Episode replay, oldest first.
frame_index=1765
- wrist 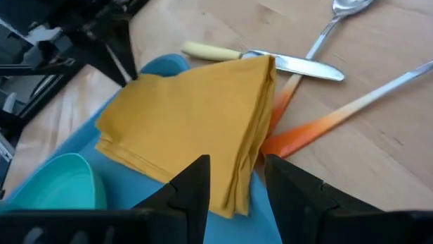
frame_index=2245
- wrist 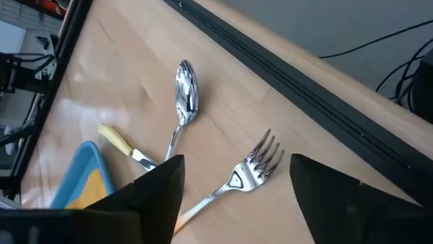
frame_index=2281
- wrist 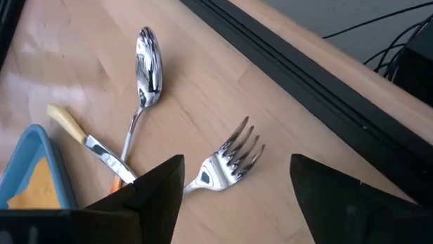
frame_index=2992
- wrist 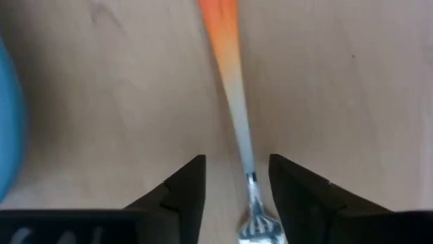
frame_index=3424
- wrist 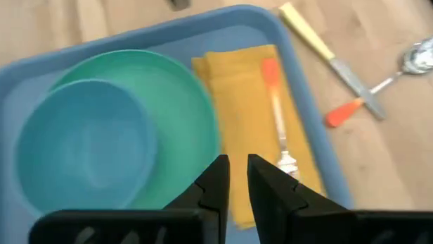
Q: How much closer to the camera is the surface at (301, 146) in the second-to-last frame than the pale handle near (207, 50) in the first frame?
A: 17.2 cm
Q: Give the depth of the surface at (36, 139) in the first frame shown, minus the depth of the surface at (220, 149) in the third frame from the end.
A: 35.2 cm
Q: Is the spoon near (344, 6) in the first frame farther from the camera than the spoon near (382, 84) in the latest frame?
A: No
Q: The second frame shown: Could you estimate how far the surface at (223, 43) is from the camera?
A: Roughly 21.7 cm
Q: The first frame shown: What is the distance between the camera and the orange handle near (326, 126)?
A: Roughly 16.6 cm
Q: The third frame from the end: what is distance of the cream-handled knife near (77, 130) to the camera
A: Roughly 26.5 cm
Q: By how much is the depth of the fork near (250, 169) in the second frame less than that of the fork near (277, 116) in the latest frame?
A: 11.3 cm
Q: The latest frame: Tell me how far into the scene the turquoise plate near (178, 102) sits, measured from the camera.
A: Roughly 31.7 cm
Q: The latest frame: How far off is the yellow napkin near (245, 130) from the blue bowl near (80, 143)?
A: Roughly 21.0 cm
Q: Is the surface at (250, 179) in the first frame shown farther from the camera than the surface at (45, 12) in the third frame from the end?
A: No
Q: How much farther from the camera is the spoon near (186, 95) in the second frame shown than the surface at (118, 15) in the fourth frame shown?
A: 14.1 cm
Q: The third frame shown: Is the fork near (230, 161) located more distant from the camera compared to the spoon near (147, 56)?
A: No
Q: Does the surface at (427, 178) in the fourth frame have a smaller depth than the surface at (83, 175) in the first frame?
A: Yes
